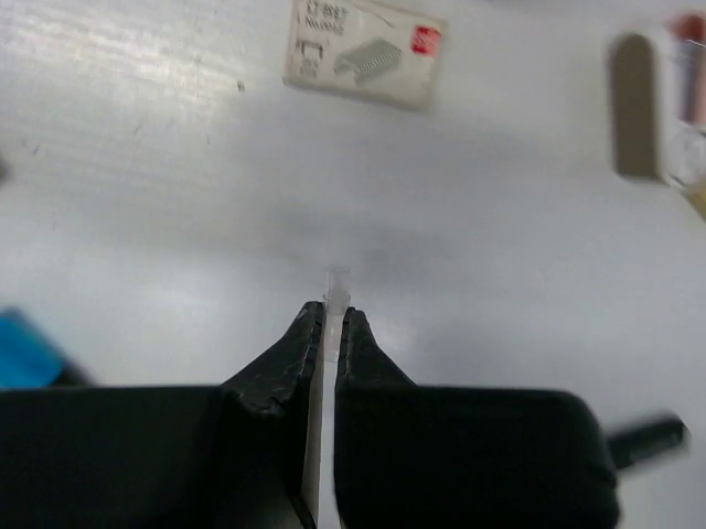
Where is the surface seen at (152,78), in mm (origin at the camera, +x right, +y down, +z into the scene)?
(-71, -68, 152)

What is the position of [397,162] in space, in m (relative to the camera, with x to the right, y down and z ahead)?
(0.018, -0.044, 0.178)

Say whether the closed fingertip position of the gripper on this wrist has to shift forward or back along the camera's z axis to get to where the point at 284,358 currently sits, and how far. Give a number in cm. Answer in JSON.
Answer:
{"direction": "back", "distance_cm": 5.4}

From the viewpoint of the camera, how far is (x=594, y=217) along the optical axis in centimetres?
20.4

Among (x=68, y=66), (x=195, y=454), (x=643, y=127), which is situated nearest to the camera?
(x=195, y=454)

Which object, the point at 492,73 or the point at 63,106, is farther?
the point at 492,73

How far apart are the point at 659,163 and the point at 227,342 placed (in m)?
0.19

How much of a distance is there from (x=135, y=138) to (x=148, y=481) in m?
0.16

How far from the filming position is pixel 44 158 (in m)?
0.15

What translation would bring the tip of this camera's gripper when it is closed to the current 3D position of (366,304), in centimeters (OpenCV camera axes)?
(1.2, 0.0, 4.7)

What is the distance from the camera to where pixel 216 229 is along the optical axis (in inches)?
6.83

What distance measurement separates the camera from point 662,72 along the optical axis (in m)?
0.16

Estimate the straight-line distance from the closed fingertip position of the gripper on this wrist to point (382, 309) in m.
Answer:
0.05

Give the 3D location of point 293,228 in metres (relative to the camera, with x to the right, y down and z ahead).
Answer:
(-0.024, -0.016, 0.179)

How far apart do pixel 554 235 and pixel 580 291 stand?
0.118 ft

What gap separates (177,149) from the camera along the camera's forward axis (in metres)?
0.16

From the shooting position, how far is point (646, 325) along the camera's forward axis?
0.758 ft

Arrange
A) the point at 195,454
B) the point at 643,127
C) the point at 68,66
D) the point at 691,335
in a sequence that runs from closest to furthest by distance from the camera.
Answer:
the point at 195,454, the point at 68,66, the point at 643,127, the point at 691,335

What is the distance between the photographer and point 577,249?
208 millimetres

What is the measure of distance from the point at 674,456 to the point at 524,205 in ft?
0.68

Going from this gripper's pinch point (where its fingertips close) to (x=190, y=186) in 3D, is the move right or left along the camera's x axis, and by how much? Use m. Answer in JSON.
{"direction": "left", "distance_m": 0.057}

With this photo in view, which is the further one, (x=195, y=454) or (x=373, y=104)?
(x=373, y=104)

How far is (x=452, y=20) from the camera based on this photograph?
0.17m

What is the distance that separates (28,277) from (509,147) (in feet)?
0.66

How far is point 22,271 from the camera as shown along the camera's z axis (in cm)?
16.5

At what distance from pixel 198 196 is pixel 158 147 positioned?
0.02 meters

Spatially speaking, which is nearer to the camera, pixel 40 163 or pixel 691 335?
pixel 40 163
